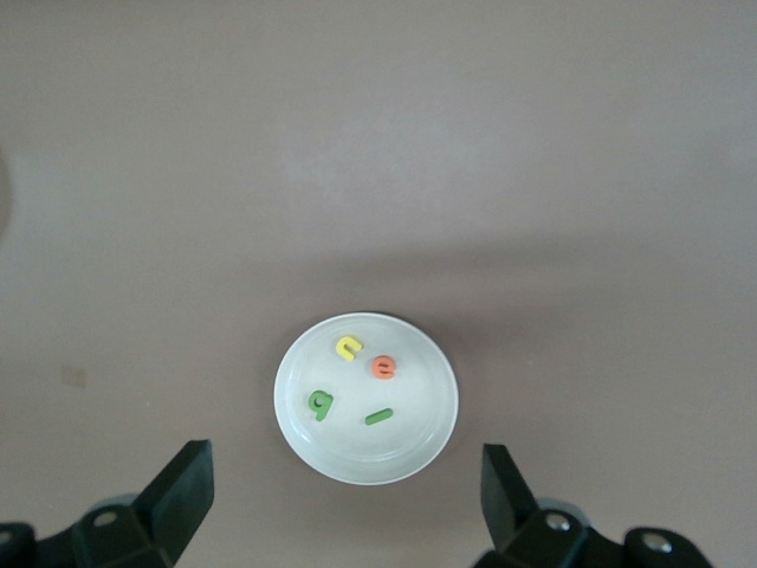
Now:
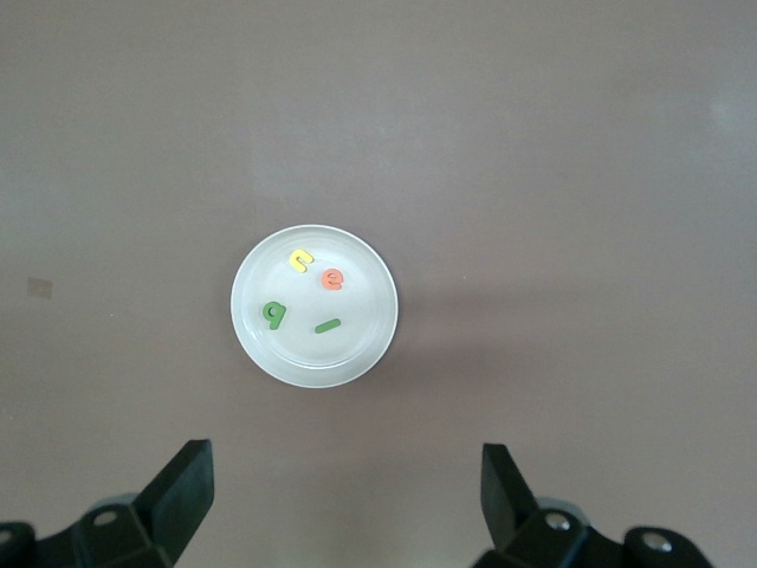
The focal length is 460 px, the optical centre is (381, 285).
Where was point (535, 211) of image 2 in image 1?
[612, 289]
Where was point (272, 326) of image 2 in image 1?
[318, 416]
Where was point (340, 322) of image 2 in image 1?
[392, 412]
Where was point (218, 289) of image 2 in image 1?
[259, 377]
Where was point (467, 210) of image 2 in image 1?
[534, 290]
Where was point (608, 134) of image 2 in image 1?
[700, 201]
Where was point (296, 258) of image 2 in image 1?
[343, 346]
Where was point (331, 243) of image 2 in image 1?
[382, 329]
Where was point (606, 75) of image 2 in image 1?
[698, 133]
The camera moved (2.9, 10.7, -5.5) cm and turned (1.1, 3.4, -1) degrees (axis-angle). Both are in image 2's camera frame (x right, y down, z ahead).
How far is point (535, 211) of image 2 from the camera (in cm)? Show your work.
Match in image 1: (612, 289)
Lens distortion: small
With the camera's turn undone = (612, 289) rotated by (-1.1, -3.4, 1) degrees = (579, 301)
Disparity in y = 301 - 211 = 90 px
Pixels from centre = 301 - 285 = 16 px
Depth = (focal length * move down - pixels from centre * move ahead) / disparity = (460 * 10.7 - 16 * (-5.5)) / 90 = (4922 - (-88)) / 90 = 5010 / 90 = 55.7 cm
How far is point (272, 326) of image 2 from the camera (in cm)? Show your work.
Match in image 1: (318, 416)
Lens distortion: small
With the camera's turn undone = (318, 416) rotated by (-1.1, -3.4, 1) degrees = (287, 426)
Disparity in y = 426 - 326 = 100 px
Pixels from centre = 426 - 285 = 141 px
Depth = (focal length * move down - pixels from centre * move ahead) / disparity = (460 * 10.7 - 141 * (-5.5)) / 100 = (4922 - (-775.5)) / 100 = 5697.5 / 100 = 57.0 cm
